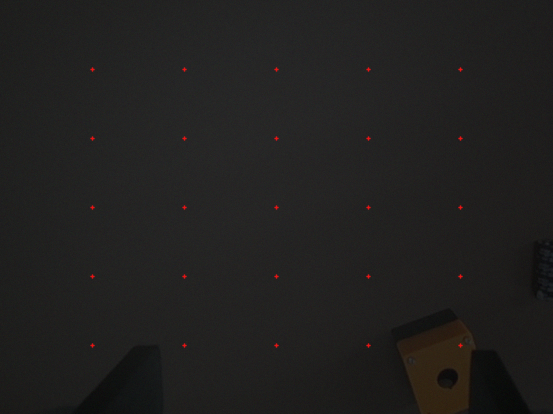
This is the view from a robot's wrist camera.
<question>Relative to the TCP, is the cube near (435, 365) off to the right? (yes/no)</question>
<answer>yes</answer>
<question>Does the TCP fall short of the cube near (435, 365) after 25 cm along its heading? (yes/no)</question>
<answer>yes</answer>
